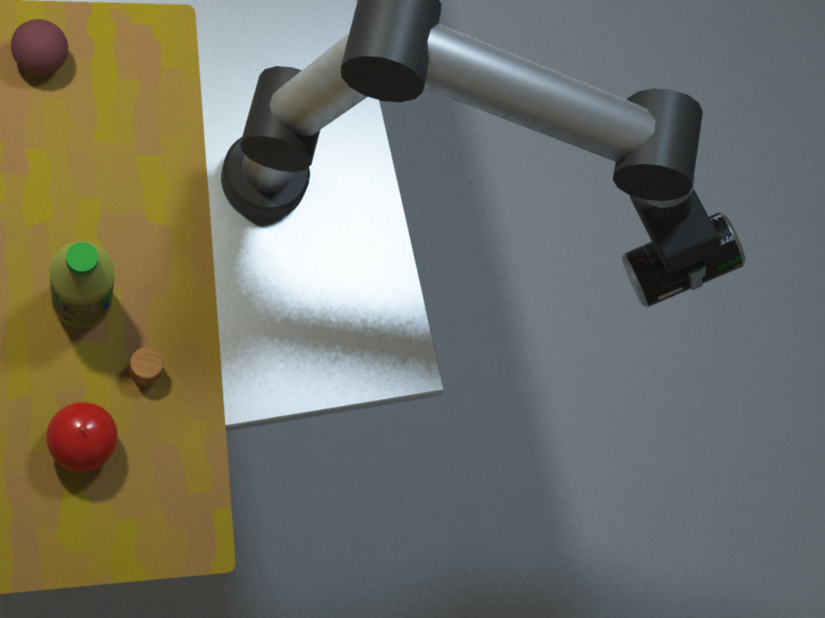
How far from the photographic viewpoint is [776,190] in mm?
2585

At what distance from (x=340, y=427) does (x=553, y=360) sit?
428 mm

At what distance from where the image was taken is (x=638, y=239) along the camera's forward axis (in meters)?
2.472

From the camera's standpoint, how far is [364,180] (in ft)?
4.802

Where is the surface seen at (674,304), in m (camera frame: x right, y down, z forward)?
(0.510, -0.009, 2.450)

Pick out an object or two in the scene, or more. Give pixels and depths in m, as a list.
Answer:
- cylinder (146, 366): 1.306 m
- bottle (82, 283): 1.227 m

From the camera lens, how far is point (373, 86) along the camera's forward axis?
109.7 cm

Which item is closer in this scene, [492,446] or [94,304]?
[94,304]

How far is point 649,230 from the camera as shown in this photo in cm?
130.6

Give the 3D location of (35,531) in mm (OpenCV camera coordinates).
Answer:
(-379, 224, 1263)

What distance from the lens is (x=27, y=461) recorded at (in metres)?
1.281

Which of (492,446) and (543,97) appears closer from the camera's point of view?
(543,97)

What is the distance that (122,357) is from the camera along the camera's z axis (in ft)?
4.379

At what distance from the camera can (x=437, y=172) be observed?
2.406 metres

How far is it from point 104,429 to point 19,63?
422 mm

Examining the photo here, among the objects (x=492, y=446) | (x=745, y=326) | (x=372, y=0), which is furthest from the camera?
(x=745, y=326)

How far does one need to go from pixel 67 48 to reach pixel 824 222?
172.9 centimetres

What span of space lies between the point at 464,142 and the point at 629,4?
51.0 cm
